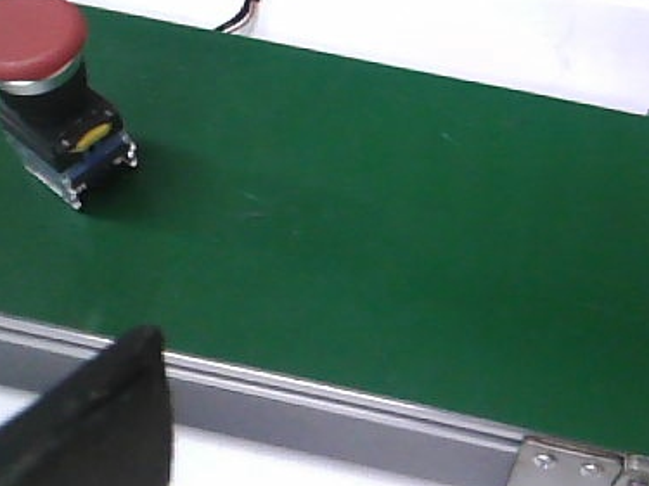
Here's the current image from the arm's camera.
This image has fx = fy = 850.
**Question:** What distance is the red button seen at (x=19, y=35) from the camera at? Tell me briefly.
**Answer:** 26.5 centimeters.

**Question:** Must the jaws be moved left so they line up with the red button seen at (x=19, y=35)? Write 1 for yes and 0 for no.
**Answer:** 1

**Question:** Give the vertical distance between the gripper's pointing direction and the red button seen at (x=19, y=35) in the hand-mounted camera view. Tell me briefly.
**Answer:** That's 1.2 centimeters up, gripper frame.

